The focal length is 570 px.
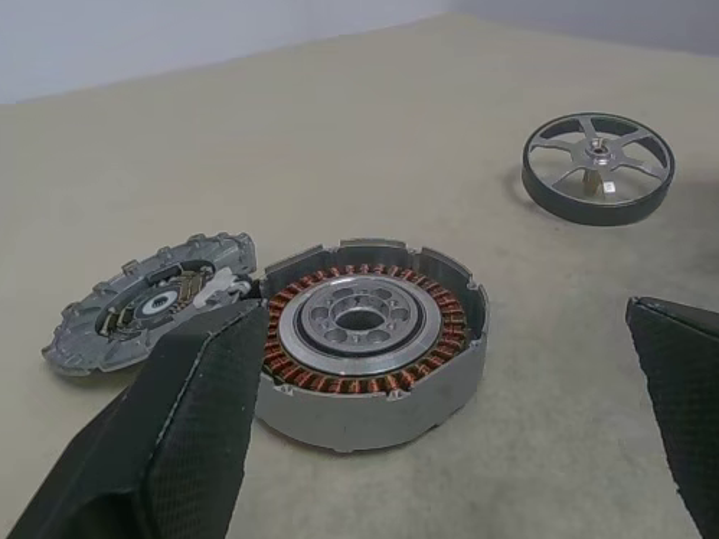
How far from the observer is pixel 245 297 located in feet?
0.72

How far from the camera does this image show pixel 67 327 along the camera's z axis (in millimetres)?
228

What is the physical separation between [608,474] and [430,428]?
0.192 feet

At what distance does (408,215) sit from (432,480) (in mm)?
177

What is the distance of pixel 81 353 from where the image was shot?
21.1cm

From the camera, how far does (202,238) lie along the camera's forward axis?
261 mm

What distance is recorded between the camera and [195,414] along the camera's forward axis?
69mm

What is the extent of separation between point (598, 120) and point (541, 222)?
8.3 centimetres

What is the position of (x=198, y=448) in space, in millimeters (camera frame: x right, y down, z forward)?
(-20, 22, 70)

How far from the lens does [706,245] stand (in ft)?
0.92

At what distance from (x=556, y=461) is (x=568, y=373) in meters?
0.04

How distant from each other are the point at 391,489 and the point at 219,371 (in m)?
0.12

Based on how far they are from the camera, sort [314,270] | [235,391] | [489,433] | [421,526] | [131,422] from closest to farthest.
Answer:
[131,422], [235,391], [421,526], [489,433], [314,270]

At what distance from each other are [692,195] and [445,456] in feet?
0.81

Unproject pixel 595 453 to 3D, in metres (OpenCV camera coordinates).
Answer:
(0.077, 0.060, 0.181)

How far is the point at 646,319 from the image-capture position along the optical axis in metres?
0.09

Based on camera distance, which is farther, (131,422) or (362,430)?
(362,430)

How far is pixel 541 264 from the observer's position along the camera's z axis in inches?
10.76

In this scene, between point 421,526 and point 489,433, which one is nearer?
point 421,526

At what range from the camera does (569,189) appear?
1.055 ft

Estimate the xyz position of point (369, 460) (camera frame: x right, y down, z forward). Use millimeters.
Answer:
(3, 62, 185)

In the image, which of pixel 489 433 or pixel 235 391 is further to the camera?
pixel 489 433

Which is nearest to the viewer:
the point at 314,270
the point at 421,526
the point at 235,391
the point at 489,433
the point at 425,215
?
the point at 235,391
